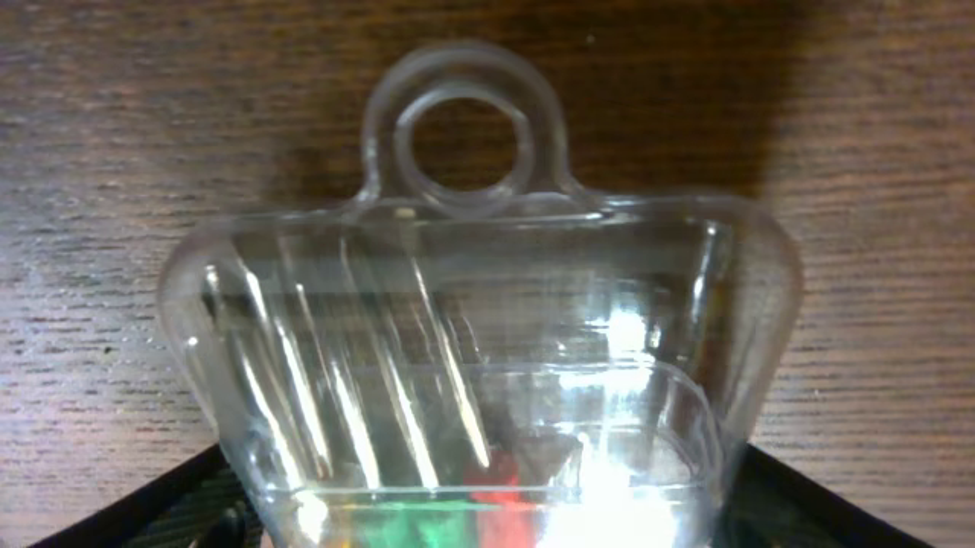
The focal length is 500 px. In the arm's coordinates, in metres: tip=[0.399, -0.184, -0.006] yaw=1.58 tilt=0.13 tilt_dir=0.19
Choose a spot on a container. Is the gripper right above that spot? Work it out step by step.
Container: pixel (479, 358)
Going straight down, the gripper lands at: (481, 443)
Offset right in the picture ~ -0.001 m
Offset up in the picture ~ 0.028 m
Picture right, in the arm's axes = (cos(yaw), sin(yaw)) = (cos(1.58), sin(1.58)) = (-0.009, 1.000)
Picture up, in the arm's axes = (-sin(yaw), cos(yaw)) = (-1.000, -0.009)
Move = offset right * picture right + offset up * picture up = -0.001 * (-0.009, 1.000) + 0.028 * (-1.000, -0.009) = (-0.028, -0.001) m
Goal = tip + move = (0.399, -0.184) + (-0.028, -0.001) = (0.371, -0.185) m
Distance to move = sqrt((-0.028)**2 + (-0.001)**2) = 0.028 m
Lined up (within 0.02 m)? 0.028 >= 0.02, so no
